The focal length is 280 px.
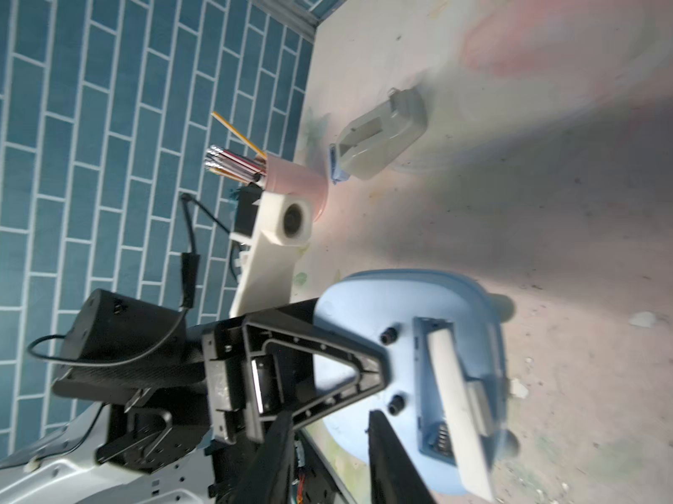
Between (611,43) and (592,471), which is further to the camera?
(611,43)

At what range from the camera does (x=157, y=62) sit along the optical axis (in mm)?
499

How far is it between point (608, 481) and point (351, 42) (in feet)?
1.939

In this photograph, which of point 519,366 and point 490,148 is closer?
point 519,366

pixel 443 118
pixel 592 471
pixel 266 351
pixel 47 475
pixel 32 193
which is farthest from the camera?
pixel 32 193

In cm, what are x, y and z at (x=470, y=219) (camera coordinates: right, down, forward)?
(13.3, -3.0, 29.2)

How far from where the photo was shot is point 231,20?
0.558 meters

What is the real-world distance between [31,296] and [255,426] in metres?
0.564

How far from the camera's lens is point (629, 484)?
18.6 centimetres

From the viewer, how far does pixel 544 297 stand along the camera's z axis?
0.236 metres

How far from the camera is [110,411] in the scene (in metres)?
0.206

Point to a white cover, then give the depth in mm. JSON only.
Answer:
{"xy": [450, 393], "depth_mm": 108}

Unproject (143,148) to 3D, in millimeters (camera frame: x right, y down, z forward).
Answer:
(-355, -176, 508)

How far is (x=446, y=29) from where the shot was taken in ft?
1.139

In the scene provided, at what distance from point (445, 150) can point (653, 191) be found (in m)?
0.168

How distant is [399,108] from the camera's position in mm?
333

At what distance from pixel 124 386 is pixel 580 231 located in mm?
343

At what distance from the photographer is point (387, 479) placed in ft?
0.225
